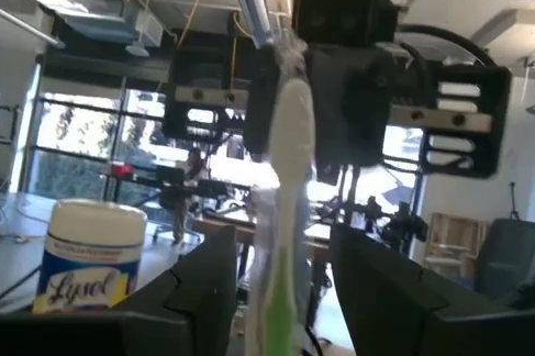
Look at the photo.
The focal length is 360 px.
### How far forward of the tool tip is the white lid, along the tool axis?
[A] 0.086 m
[B] 0.238 m
[C] 0.121 m
[D] 0.170 m
B

### How far forward along the tool axis does the toothbrush sit relative to the gripper's fingertips?
0.017 m

### Is the white lid located at the right of the gripper, in this picture?
[A] No
[B] Yes
A

